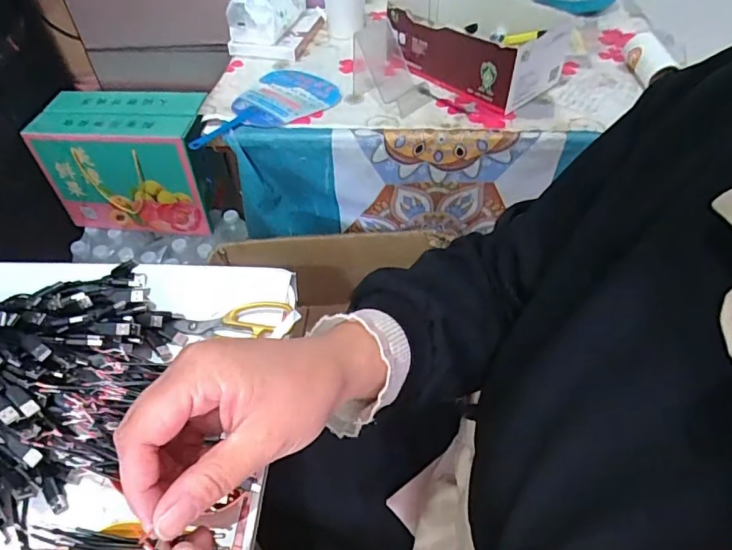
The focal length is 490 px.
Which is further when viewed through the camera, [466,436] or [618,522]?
[466,436]

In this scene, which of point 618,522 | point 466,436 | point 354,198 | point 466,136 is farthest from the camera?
point 354,198

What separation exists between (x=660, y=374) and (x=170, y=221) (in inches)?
37.29

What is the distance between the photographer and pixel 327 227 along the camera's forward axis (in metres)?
0.89

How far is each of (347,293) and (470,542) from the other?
0.65 meters

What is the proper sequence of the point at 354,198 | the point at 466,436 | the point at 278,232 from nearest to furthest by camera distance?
1. the point at 466,436
2. the point at 354,198
3. the point at 278,232

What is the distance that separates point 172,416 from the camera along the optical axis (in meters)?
0.21

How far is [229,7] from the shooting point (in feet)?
2.69

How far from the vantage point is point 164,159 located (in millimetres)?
874

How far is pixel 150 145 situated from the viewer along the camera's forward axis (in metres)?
0.85

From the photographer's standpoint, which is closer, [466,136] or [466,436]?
[466,436]

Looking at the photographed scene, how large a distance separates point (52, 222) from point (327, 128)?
634 millimetres

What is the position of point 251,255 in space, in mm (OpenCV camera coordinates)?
(-213, -35, 892)

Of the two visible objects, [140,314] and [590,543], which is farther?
[140,314]

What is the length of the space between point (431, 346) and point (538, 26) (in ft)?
1.97

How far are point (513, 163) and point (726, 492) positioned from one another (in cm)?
60.7

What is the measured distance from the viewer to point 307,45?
2.892 ft

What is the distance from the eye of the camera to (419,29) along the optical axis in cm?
75.2

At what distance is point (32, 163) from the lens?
896 millimetres

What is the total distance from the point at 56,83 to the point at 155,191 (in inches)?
11.57

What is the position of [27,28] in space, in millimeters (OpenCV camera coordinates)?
(-616, -448, 846)

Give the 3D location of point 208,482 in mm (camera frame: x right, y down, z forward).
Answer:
(-70, 92, 209)

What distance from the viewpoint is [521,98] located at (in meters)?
0.74
